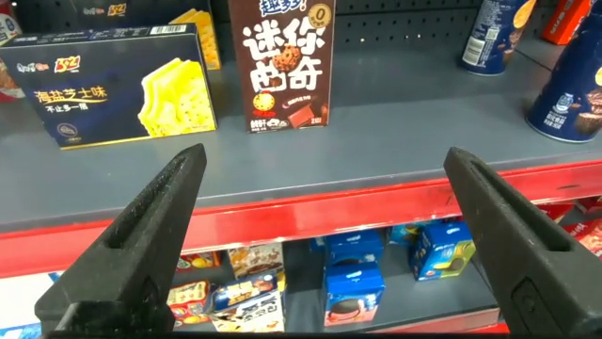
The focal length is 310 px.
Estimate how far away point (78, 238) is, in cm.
24.9
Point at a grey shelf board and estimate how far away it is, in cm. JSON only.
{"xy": [415, 107], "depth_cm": 38.0}
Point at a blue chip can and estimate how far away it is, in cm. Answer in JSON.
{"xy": [565, 113], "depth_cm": 32.0}
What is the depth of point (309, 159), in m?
0.303
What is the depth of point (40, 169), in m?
0.291
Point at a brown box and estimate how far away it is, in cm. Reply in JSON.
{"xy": [283, 29], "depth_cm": 26.0}
